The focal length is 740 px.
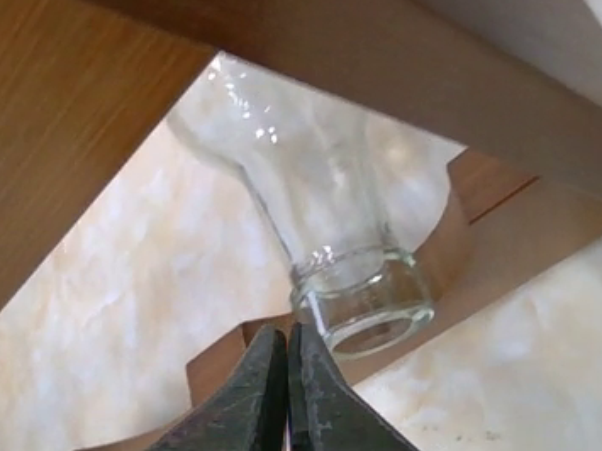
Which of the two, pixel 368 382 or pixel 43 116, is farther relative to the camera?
pixel 368 382

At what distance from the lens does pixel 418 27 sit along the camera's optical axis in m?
0.077

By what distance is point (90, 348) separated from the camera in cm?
33.2

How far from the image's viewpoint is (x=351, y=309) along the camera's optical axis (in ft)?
0.525

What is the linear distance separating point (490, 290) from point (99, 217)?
217mm

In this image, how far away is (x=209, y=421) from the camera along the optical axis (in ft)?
0.306

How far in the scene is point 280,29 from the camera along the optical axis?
0.237 ft

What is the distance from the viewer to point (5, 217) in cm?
9.4

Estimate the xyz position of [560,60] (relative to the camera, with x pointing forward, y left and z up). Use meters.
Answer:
(0.100, -0.035, 0.023)

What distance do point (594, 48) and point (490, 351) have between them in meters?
0.089

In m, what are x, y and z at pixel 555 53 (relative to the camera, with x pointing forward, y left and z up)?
(0.100, -0.035, 0.024)

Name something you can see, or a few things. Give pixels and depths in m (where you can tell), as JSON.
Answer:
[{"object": "bottle", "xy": [336, 228]}, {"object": "rack", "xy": [14, 82], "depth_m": 0.076}]

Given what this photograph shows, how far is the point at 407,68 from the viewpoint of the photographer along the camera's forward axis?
0.082m

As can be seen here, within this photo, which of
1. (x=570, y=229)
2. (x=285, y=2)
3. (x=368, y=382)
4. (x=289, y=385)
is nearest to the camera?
(x=285, y=2)

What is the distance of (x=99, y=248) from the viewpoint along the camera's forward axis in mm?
337

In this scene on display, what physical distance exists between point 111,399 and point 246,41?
0.886 ft

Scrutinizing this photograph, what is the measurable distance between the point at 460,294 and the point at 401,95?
3.90 inches

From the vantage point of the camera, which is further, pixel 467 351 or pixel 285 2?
pixel 467 351
